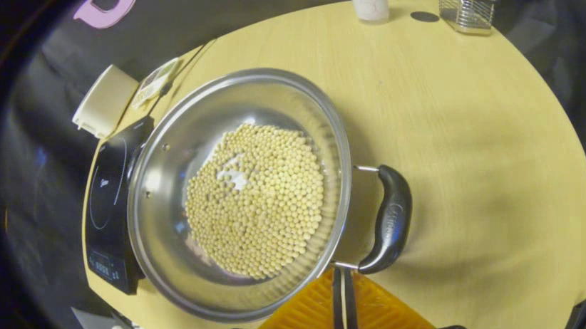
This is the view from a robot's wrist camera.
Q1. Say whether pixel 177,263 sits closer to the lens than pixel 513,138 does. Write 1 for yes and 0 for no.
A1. 0

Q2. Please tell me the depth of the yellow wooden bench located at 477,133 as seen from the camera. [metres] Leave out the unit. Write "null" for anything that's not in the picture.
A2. 0.191

